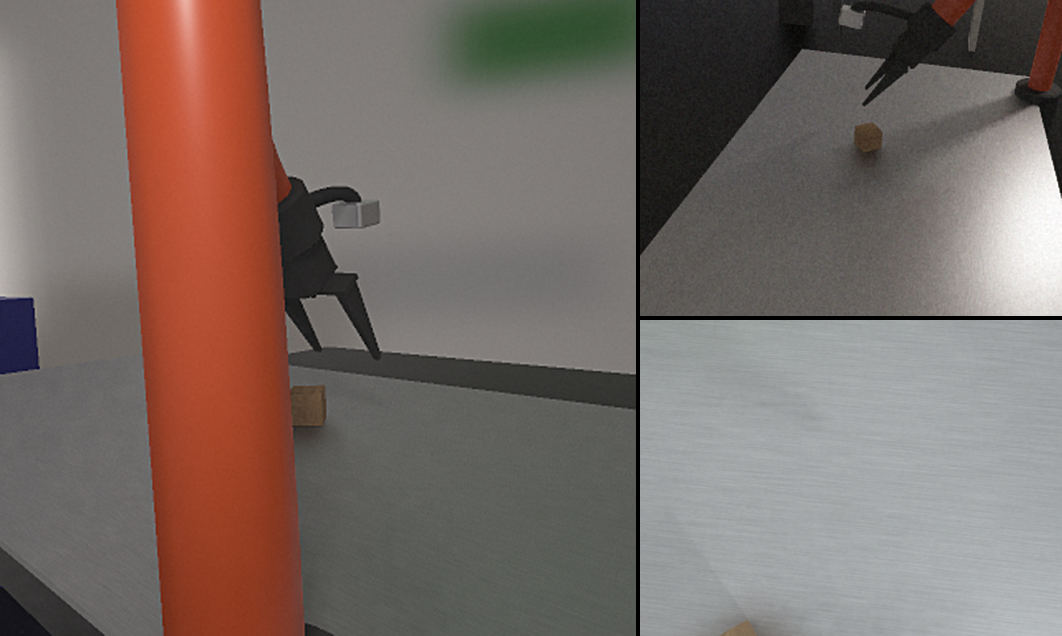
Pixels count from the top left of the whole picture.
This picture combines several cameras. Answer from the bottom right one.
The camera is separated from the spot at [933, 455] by 7.5in.
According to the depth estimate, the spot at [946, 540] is 7.3in from the camera.
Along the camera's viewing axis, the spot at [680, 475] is 7.4in out.
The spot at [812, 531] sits 7.3in from the camera.
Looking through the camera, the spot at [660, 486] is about 7.4in away.
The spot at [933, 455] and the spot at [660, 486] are 3.8in apart.
